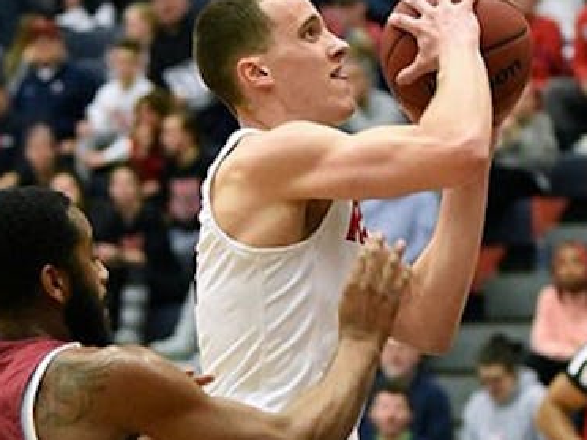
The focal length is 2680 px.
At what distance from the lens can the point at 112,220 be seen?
15.1 metres

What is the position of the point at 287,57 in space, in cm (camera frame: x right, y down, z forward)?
(-1, -37, 614)

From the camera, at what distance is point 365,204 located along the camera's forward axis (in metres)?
14.2

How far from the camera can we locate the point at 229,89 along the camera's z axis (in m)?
6.23

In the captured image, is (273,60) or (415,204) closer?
(273,60)

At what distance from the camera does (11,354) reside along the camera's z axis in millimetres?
5321

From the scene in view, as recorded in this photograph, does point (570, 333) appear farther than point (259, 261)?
Yes

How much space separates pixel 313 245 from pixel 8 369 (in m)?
1.00

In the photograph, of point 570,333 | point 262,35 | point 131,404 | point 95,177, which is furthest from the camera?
point 95,177

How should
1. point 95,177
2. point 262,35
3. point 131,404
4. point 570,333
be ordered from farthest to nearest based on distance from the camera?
point 95,177, point 570,333, point 262,35, point 131,404

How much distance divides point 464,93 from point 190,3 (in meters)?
12.3

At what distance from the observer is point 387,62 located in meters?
6.16

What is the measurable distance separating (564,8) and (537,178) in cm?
127

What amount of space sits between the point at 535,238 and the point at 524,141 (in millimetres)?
577

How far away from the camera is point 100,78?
1749cm

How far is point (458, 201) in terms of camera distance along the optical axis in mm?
6337

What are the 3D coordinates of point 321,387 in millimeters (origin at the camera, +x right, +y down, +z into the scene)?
(53, 324, 5200)

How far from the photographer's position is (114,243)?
1514 centimetres

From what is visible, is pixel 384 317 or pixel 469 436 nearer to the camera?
pixel 384 317

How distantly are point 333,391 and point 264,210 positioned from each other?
90cm

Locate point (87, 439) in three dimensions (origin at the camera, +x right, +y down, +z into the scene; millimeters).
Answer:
(-395, 421, 5153)

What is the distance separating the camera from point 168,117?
50.8 ft

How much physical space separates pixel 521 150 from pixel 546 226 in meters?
0.49
